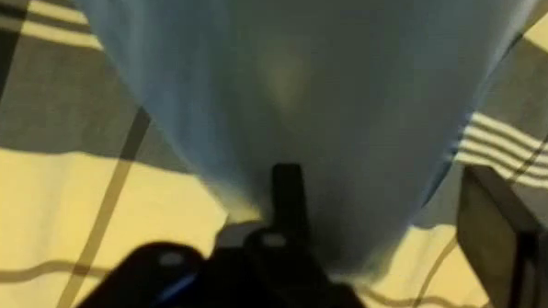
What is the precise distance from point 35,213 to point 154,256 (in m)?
0.261

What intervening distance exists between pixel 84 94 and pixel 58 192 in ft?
0.196

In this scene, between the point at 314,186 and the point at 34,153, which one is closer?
the point at 314,186

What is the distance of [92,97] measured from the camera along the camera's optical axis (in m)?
0.335

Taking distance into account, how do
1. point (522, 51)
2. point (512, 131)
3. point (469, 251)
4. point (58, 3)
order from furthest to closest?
1. point (512, 131)
2. point (522, 51)
3. point (58, 3)
4. point (469, 251)

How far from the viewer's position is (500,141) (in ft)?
1.615

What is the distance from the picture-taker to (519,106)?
1.575 feet

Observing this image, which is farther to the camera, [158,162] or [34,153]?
[158,162]

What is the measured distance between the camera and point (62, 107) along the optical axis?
329 millimetres

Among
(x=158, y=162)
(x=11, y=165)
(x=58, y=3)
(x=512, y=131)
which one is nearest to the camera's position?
(x=58, y=3)

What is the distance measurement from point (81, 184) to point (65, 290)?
0.076 metres

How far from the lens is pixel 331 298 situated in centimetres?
10.1

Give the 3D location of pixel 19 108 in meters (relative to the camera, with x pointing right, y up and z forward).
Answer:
(-0.121, 0.022, 0.317)

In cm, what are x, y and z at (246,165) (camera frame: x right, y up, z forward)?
(-0.7, -0.3, 17.4)

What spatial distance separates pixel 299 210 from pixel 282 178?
16 millimetres

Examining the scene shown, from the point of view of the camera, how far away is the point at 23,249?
1.194 feet

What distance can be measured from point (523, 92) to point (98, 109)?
29.6cm

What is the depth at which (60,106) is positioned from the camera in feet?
1.074

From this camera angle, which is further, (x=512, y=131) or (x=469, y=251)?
(x=512, y=131)

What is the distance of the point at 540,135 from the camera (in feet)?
1.668

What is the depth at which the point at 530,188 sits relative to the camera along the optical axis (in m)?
0.539

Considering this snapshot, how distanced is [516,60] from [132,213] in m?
0.269

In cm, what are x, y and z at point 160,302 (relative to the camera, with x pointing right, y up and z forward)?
(-1.8, -2.3, 10.6)
